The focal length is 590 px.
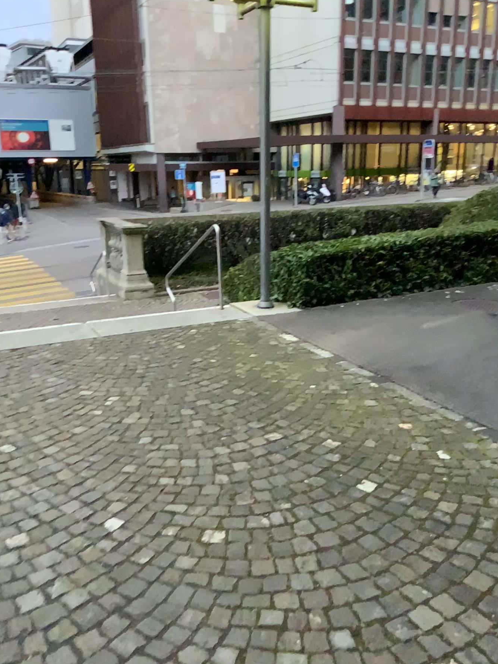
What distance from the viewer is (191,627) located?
2.02m

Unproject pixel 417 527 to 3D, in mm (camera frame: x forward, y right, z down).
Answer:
(2558, 729, 846)

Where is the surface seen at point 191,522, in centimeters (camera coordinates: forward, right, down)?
(263, -25, 84)

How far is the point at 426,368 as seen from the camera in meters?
4.63

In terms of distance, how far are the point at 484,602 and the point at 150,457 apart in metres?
1.81

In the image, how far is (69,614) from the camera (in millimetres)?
2091

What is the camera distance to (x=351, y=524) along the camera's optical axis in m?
2.59

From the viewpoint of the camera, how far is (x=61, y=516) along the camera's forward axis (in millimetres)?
2698

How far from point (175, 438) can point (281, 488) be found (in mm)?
849

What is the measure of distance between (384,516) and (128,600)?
117 centimetres

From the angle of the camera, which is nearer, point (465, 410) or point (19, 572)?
point (19, 572)

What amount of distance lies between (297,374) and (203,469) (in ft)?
5.31

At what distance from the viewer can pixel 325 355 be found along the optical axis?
499cm

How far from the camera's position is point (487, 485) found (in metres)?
2.88

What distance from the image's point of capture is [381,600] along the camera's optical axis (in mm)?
2129

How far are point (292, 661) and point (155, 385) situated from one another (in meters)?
2.71

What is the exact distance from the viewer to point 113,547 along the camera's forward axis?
246 cm

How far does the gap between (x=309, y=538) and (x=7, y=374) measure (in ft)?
10.1

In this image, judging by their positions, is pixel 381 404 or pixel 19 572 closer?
pixel 19 572

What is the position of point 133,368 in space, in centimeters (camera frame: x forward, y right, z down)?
(471, -92, 29)
